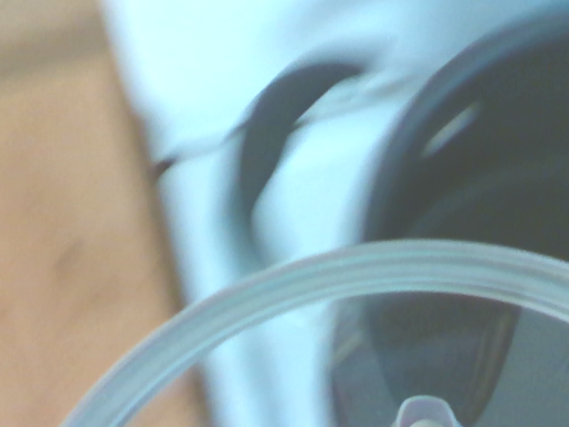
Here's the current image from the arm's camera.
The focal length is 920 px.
Operator: Let me know whether the point at column 0, row 5 is farther from the camera than 60 cm.
Robot: Nope
Operator: Please compare the point at column 382, row 183 and the point at column 32, row 37 and say which is nearer to the camera.
Robot: The point at column 382, row 183
Operator: Are the camera and the point at column 336, row 195 separated by more than 30 cm?
Robot: Yep
Operator: Range to the point at column 562, row 44 (centimeters)?
Robot: ~30.6 cm
